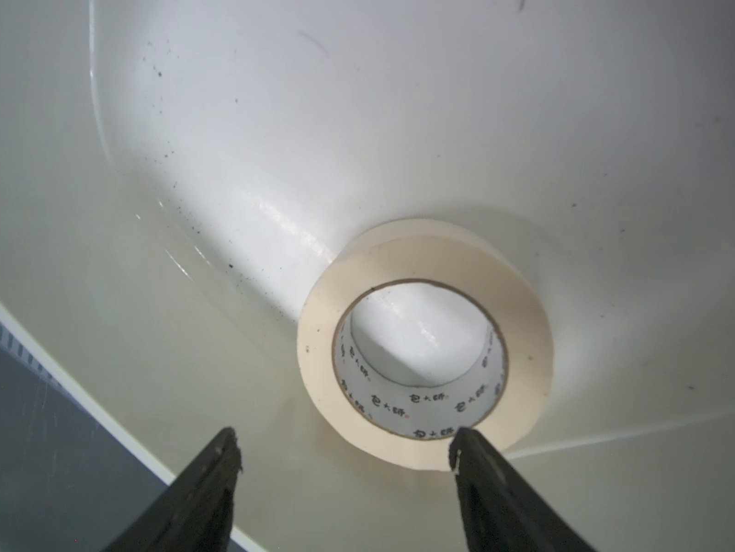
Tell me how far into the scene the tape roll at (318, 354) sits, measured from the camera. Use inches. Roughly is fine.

6 in or so.

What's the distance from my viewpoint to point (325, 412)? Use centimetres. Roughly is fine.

Roughly 16 cm.

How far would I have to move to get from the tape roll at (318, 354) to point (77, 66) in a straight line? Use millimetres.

The distance is about 182 mm.

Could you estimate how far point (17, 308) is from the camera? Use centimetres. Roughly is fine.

I'd say 12 cm.

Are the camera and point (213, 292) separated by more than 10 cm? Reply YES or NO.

YES

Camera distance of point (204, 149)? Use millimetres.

That's 164 mm.

